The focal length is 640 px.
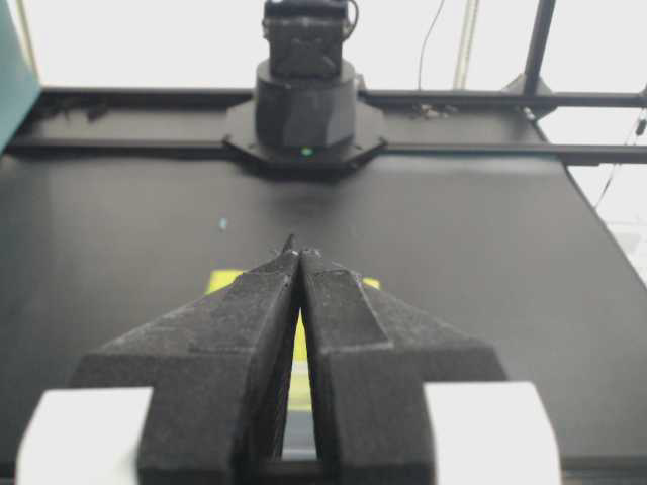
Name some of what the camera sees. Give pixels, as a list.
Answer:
- dark frame rail (475, 152)

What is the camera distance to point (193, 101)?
0.93 meters
